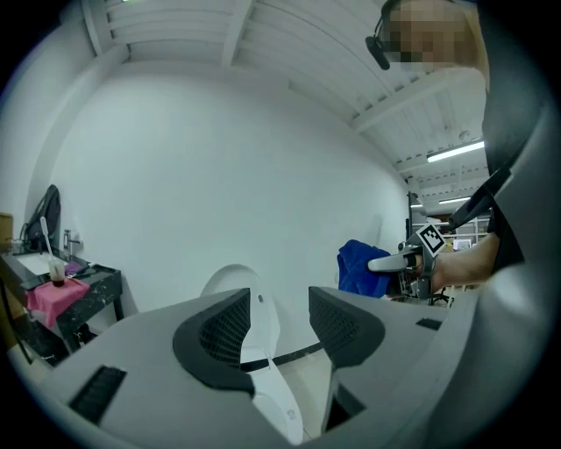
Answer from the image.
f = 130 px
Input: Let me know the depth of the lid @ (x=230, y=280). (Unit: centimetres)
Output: ~59.0 centimetres
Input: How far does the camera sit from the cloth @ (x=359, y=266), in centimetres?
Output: ~23.6 centimetres
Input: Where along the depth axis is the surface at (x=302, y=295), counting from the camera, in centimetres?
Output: ~77.9 centimetres
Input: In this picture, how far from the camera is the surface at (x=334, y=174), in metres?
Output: ~1.102 metres
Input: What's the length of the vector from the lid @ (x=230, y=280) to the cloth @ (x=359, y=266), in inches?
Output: ~22.4 inches
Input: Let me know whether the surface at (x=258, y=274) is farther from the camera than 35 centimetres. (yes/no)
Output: yes
